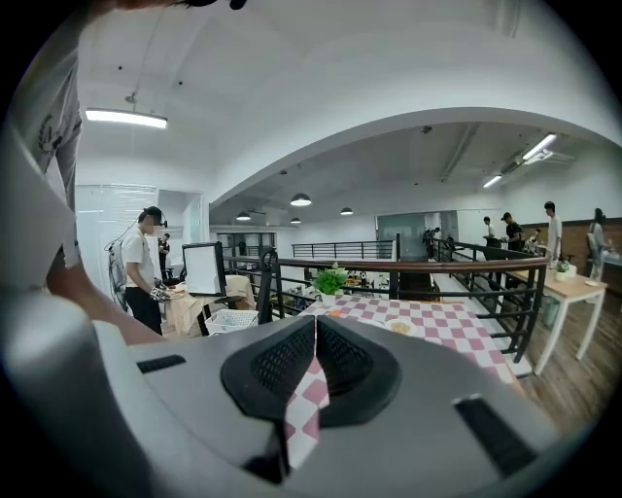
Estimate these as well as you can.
1. which is deeper the point at (242,141) or the point at (306,158)
the point at (242,141)
2. Pick the nearer of the point at (400,299) and the point at (423,182).
the point at (400,299)
3. Let me know the depth of the point at (375,302).
approximately 0.92 metres
4. I want the one farther from the camera, the point at (403,120) or the point at (233,245).
the point at (233,245)
5. Please give distance of the point at (403,120) from the point at (400,299).
approximately 1.45 metres
6. If you measured straight from the point at (423,182) to the point at (306,158) with a ruler, what would you get?
approximately 5.37 metres
